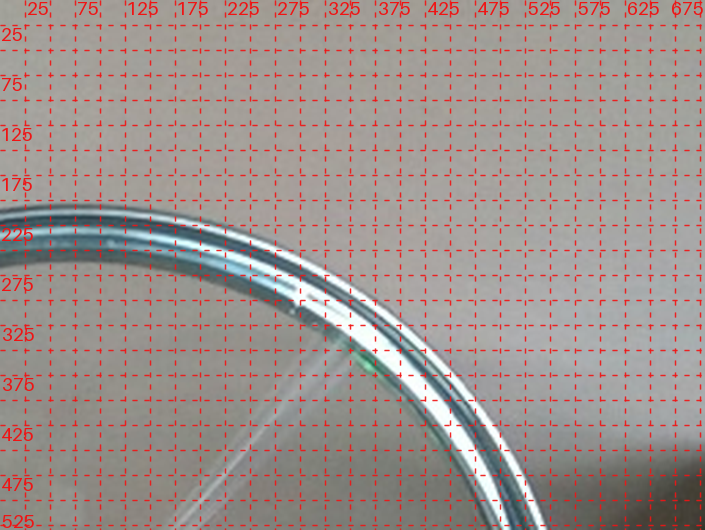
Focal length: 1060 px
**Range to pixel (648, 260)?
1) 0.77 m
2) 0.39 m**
2

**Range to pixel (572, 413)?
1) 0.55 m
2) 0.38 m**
2

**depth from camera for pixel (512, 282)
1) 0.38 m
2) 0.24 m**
1

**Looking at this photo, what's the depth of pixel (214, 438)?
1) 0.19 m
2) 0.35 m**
2

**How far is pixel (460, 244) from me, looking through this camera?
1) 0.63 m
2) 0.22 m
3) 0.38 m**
3

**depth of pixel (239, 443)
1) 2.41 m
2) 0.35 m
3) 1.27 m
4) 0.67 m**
2

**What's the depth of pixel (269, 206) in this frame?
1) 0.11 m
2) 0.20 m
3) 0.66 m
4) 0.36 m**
4

